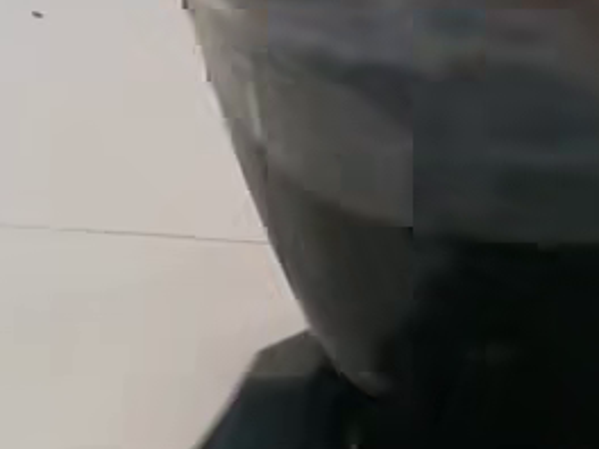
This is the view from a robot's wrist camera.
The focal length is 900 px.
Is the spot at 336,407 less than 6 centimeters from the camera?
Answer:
nope
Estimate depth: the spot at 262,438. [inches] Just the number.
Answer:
3
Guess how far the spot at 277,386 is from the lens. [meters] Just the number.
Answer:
0.08
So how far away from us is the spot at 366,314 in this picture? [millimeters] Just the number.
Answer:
68
